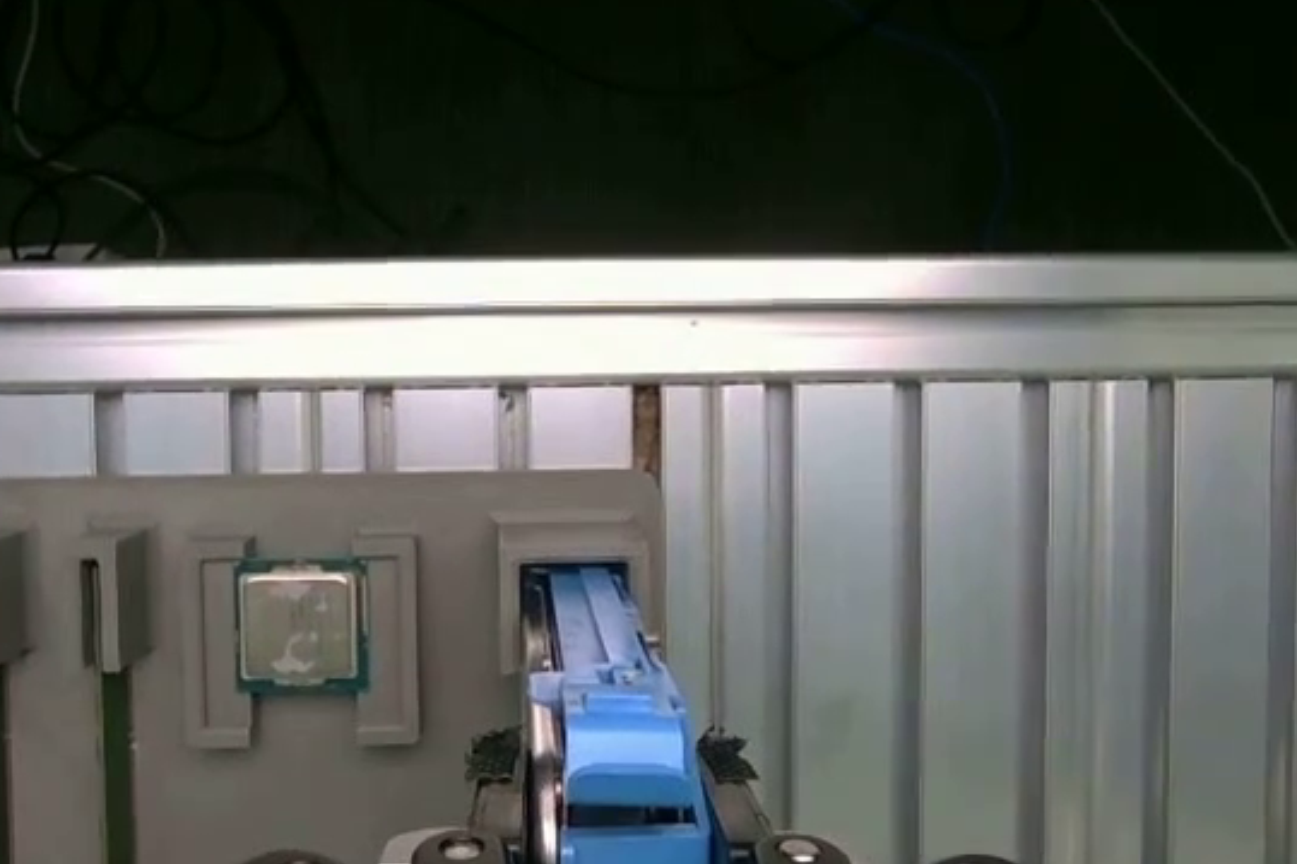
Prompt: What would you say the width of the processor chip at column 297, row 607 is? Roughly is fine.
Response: Somewhere near 0.03 meters.

